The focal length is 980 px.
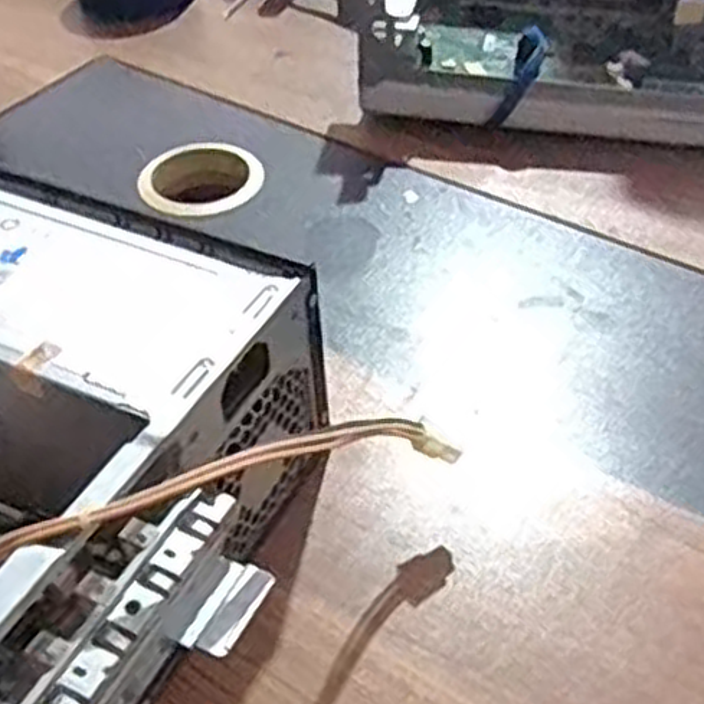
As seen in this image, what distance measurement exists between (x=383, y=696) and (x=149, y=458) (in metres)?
0.121

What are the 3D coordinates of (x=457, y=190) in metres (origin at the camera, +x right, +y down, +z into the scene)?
(0.061, -0.093, 0.560)

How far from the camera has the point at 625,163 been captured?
560 mm

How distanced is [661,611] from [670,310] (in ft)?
0.571

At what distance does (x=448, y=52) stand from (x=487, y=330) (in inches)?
9.47

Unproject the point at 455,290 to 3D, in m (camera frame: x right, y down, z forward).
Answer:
(0.053, -0.032, 0.497)

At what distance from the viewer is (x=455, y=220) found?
540 millimetres

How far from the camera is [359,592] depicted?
372 mm

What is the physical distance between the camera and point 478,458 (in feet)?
1.356

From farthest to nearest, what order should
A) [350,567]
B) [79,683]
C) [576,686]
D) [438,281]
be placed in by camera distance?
[438,281] → [350,567] → [576,686] → [79,683]

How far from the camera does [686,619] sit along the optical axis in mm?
356

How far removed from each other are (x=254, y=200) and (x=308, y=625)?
27.3 centimetres

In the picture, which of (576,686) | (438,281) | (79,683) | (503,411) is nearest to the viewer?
(79,683)

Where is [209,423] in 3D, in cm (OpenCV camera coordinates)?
(-4.6, 2.3, 32.1)

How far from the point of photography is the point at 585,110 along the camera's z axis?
1.857ft

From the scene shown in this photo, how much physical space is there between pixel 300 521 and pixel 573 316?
0.178m

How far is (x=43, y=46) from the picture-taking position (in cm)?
66.9

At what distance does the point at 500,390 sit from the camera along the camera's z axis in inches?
17.47

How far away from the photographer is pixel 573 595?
0.365 meters

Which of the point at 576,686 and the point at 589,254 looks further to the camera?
the point at 589,254

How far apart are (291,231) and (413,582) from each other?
0.232 meters

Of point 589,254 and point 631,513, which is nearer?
point 631,513

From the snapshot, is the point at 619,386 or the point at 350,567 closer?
the point at 350,567
